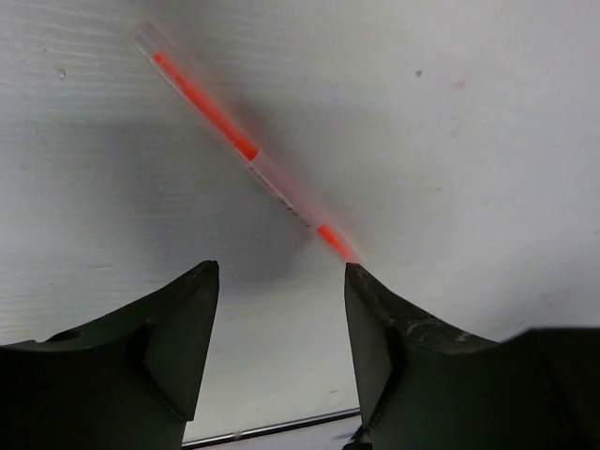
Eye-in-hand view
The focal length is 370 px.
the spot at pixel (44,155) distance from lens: 12.5cm
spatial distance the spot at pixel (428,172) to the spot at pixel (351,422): 28.4cm
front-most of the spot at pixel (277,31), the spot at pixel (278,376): the spot at pixel (277,31)
